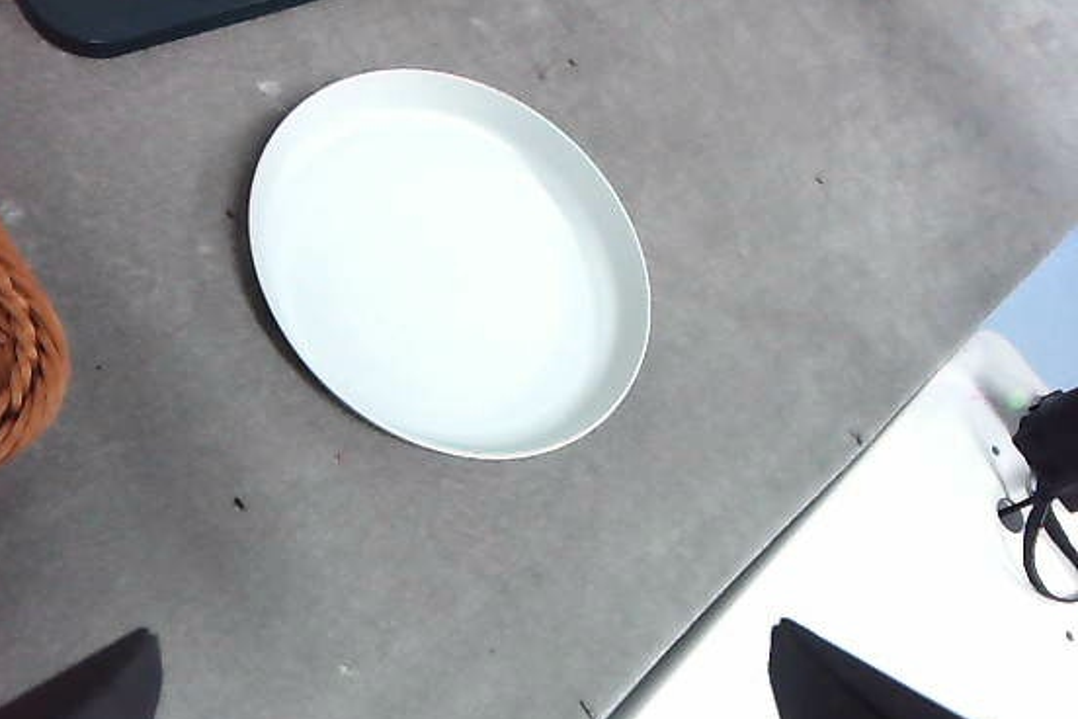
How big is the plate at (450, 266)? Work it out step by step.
Actual span ≈ 18.8 cm
Opposite edges: (296, 110), (604, 418)
Apparent span = √((604 - 296)² + (418 - 110)²) = 436 px
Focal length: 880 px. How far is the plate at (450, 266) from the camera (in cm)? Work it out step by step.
Depth = focal length × actual span / apparent span = 880 × 18.8 / 436 = 37.9 cm
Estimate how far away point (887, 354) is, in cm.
50.0
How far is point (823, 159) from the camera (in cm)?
53.6
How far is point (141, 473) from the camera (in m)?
0.319
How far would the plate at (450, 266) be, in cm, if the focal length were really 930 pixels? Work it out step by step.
Depth = focal length × actual span / apparent span = 930 × 18.8 / 436 = 40.1 cm
